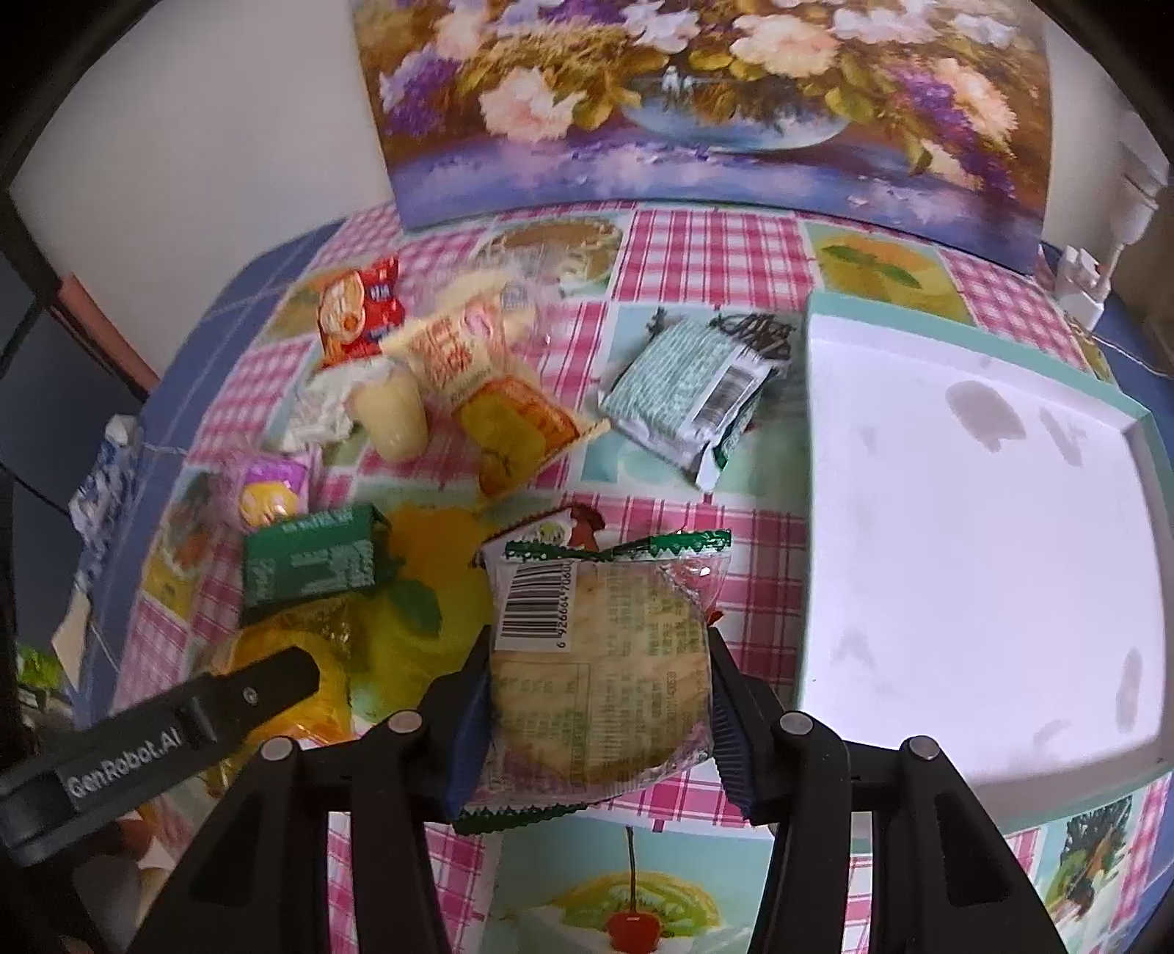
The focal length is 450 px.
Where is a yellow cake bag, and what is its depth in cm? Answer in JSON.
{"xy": [491, 389], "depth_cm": 17.0}
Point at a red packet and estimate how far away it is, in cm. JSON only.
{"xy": [359, 308], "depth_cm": 24.6}
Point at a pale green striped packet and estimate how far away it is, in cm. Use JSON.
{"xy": [690, 389], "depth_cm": 17.6}
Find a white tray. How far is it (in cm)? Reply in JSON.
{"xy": [976, 514], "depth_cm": 15.1}
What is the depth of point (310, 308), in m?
0.33
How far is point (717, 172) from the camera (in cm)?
26.2
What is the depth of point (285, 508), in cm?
19.4
